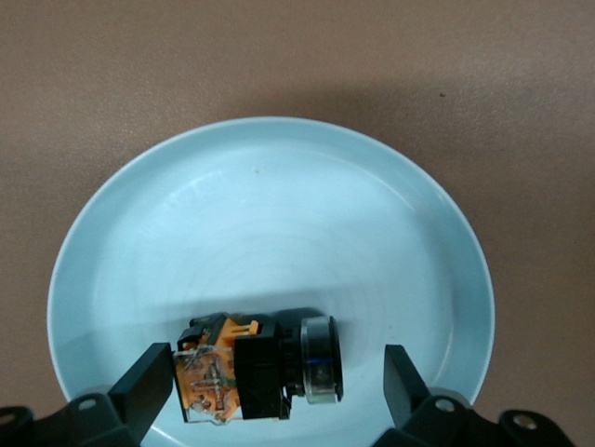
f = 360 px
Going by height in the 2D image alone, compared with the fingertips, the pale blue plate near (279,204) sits higher.
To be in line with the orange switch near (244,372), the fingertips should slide 12 mm to the left.
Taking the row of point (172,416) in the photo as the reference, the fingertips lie above it.
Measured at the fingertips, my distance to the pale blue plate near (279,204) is 73 mm.
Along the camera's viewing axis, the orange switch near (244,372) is 140 mm out.
